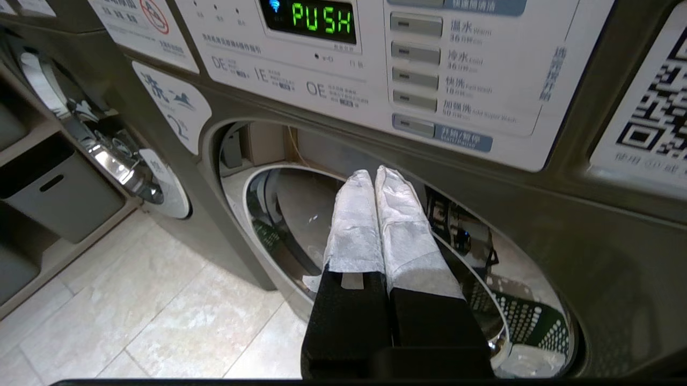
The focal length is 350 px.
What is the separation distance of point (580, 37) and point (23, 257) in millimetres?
1710

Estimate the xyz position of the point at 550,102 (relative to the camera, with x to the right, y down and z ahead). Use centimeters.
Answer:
(10.5, -4.5, 17.5)

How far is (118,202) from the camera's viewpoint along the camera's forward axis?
144.4 centimetres

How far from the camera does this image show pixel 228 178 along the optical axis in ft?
1.77

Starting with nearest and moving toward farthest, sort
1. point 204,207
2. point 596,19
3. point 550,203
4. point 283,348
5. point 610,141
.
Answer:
point 596,19
point 610,141
point 550,203
point 204,207
point 283,348

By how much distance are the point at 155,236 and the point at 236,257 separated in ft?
1.99

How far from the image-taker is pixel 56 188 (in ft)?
4.05

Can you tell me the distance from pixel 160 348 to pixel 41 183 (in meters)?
0.71

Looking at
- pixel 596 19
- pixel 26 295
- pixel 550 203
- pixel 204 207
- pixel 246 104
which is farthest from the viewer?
pixel 26 295

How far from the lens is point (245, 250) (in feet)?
3.13

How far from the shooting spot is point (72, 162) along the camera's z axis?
125.7cm

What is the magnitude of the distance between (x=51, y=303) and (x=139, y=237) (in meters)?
0.36

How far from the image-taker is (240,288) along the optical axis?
1197 mm

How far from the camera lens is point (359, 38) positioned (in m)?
0.21

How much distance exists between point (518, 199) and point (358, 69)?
13.8 cm

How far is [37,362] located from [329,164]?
138.9cm

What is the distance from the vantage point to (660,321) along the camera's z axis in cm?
24.4

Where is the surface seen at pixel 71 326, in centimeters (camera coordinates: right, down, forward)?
(-94.6, 47.4, 118.8)

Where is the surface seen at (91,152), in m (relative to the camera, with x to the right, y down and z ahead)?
(-0.753, -0.113, 1.026)

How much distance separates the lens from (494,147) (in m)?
0.21

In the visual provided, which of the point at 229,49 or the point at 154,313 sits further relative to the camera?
the point at 154,313

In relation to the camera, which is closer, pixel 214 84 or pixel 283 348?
pixel 214 84

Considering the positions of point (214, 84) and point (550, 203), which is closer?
point (550, 203)
